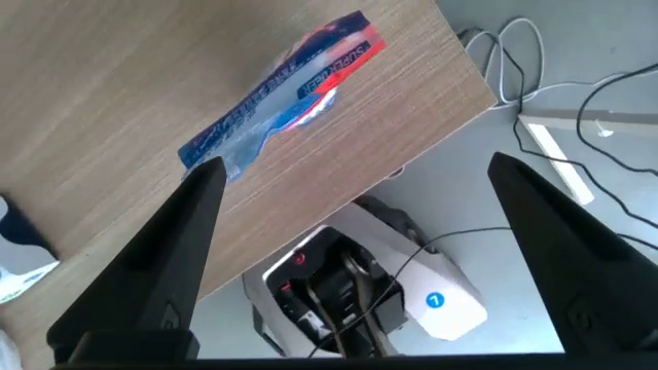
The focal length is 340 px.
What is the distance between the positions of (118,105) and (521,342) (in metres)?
1.374

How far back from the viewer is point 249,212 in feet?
1.220

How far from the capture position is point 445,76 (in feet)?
1.036

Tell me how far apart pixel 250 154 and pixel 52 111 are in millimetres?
321

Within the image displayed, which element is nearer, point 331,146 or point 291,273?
point 331,146

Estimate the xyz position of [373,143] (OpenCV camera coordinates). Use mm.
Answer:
(47, -41, 339)

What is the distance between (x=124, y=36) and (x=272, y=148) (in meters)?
0.193

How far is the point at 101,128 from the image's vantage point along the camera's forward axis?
37.1cm

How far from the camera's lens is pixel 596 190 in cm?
99.6

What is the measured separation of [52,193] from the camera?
0.395 metres

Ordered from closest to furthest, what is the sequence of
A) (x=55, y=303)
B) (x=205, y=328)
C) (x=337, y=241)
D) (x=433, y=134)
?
(x=433, y=134) < (x=55, y=303) < (x=337, y=241) < (x=205, y=328)

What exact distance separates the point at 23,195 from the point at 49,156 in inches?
2.60

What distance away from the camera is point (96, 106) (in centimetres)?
36.6

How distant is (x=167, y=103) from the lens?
0.356 metres

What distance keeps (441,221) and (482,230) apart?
13.7cm

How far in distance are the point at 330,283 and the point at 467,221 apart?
49.4 centimetres

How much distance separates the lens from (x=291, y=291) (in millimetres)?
1027

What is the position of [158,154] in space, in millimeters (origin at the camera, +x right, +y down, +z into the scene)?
(-185, -32, 369)

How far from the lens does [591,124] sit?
0.668 metres

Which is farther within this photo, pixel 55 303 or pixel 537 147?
pixel 537 147

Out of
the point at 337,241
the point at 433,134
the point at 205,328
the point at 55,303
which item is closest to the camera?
the point at 433,134

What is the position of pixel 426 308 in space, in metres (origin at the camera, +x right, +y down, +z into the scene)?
(0.277, 0.349, 0.936)

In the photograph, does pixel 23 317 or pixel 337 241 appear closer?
pixel 23 317
